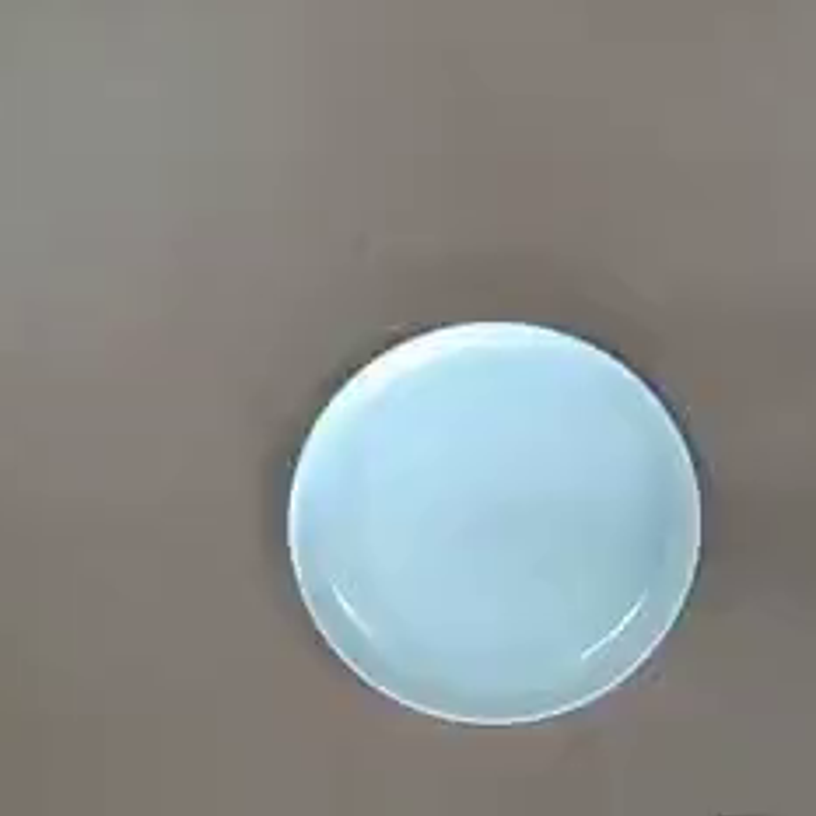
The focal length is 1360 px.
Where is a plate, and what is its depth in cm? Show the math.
Position in the image: (499, 509)
Edge pixels: (288, 523), (698, 523)
Apparent size = 698 - 288 = 410 px
Real size ≈ 18.4 cm
Distance = focal length × real size / apparent size = 1360 × 18.4 / 410 = 61.0 cm
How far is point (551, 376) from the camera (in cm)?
60.8
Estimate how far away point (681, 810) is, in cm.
64.6
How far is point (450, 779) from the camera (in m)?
0.647
